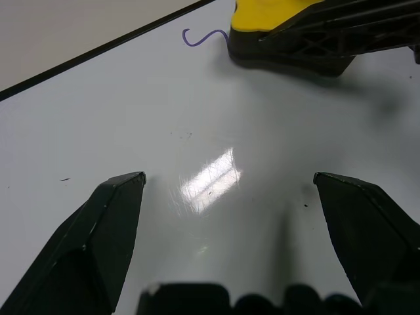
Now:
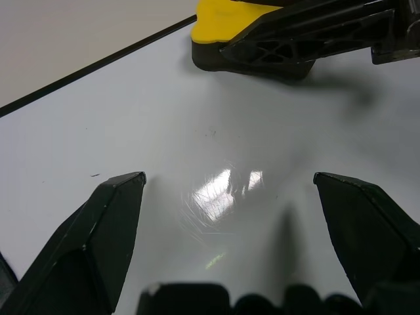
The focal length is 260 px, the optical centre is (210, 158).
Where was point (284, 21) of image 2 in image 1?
moved
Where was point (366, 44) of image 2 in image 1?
moved
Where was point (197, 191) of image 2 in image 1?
[184, 185]
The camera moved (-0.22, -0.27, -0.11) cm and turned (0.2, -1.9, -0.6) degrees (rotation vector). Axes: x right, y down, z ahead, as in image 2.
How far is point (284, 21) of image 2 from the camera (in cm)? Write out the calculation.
Same point in image 1: it moved, so can't triangulate
Depth by eye ≈ 10.7 cm
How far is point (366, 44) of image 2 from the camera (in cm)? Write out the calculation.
Same point in image 1: it moved, so can't triangulate
Depth by eye ≈ 11.2 cm
